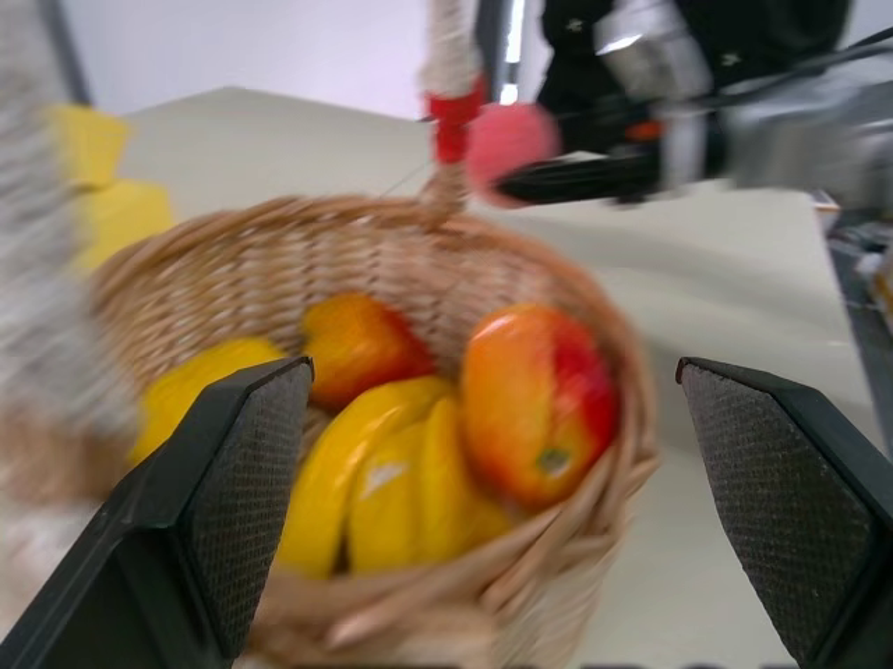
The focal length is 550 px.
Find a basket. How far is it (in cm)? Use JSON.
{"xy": [230, 275], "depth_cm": 24.1}
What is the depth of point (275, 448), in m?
0.085
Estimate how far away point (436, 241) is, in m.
0.258
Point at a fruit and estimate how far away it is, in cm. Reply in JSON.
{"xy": [540, 403], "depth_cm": 16.9}
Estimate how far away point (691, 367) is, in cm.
9.9
